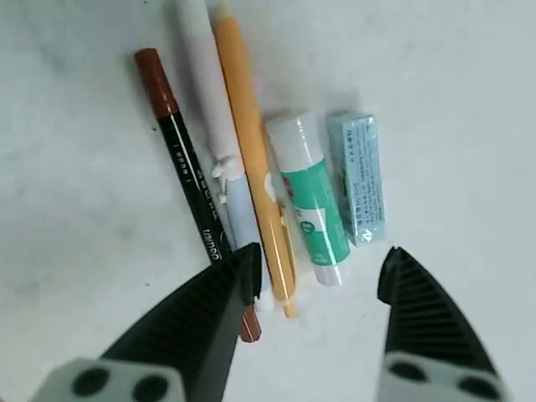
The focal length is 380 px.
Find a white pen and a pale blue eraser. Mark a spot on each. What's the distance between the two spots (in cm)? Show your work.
White pen: pixel (213, 126), depth ≈ 15.9 cm
Pale blue eraser: pixel (360, 176), depth ≈ 17.0 cm
Gap across the image ≈ 6.7 cm
Depth gap = 17.0 − 15.9 = 1.1 cm
Total distance = √(gap across the image² + depth gap²) = √(6.7² + 1.1²) = 6.8 cm
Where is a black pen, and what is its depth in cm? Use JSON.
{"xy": [188, 179], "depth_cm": 16.1}
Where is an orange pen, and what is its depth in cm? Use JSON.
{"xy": [252, 160], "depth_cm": 16.4}
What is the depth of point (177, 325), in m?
0.093
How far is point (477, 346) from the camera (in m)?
0.085
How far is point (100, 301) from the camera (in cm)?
18.0
